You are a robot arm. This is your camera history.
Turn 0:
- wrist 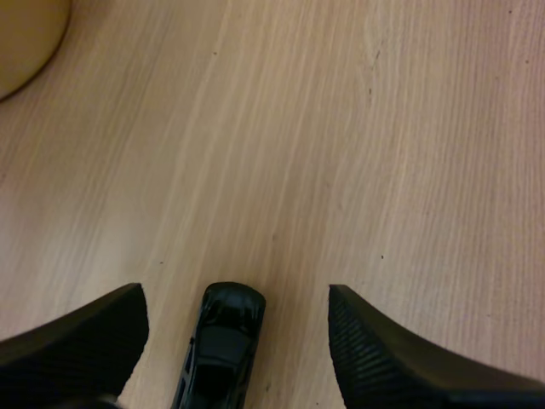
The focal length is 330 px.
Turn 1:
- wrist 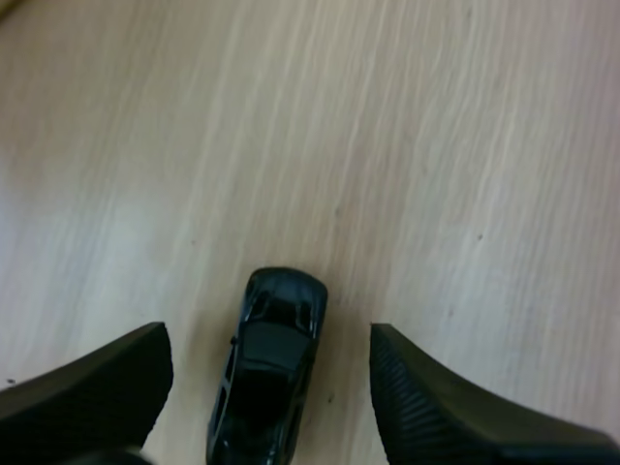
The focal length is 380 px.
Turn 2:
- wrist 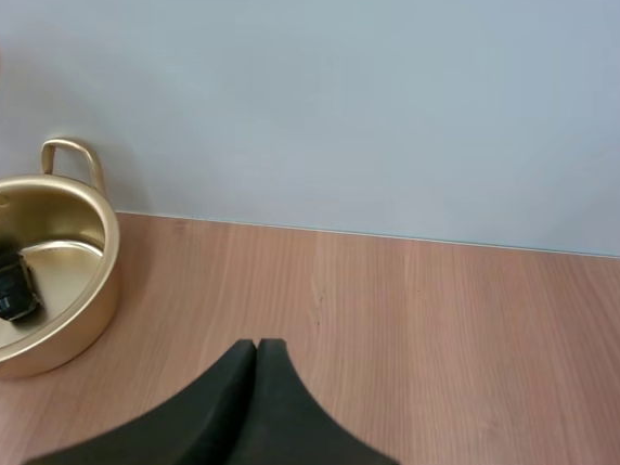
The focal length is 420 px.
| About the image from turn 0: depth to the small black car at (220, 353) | 129 millimetres |
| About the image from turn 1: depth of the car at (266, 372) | 111 millimetres |
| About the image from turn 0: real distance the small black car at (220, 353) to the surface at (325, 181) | 92 millimetres |
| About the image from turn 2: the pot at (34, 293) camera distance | 339 millimetres |
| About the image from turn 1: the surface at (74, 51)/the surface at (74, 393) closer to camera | the surface at (74, 393) |
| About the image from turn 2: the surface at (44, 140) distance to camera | 345 millimetres |
